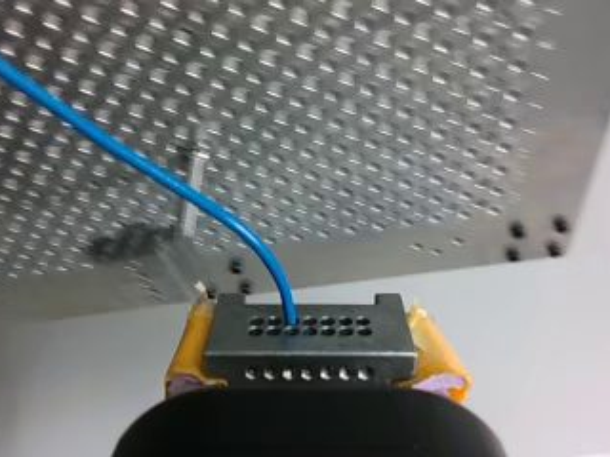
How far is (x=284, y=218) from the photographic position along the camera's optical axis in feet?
1.331

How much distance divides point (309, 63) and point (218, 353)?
230 mm

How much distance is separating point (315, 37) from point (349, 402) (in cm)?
25.1

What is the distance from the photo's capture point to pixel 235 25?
0.961 feet

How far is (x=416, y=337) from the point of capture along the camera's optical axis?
0.123m

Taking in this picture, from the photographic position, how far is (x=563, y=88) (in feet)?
1.084

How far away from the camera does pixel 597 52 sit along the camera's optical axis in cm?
31.3

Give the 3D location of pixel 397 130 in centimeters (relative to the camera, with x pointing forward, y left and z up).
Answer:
(34.9, -5.6, 5.9)

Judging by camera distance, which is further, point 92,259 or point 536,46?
point 92,259

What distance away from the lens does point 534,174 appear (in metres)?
0.383

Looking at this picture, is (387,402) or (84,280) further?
(84,280)

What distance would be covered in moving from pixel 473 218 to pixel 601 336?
1.912 ft

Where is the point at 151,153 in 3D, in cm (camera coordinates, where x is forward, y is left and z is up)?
(35.6, 9.5, 4.7)

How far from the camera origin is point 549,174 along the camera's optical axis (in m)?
0.384

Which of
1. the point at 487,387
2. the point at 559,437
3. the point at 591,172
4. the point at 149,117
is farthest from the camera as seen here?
the point at 487,387

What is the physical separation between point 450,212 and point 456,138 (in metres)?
0.066

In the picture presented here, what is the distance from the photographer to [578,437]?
2.563ft
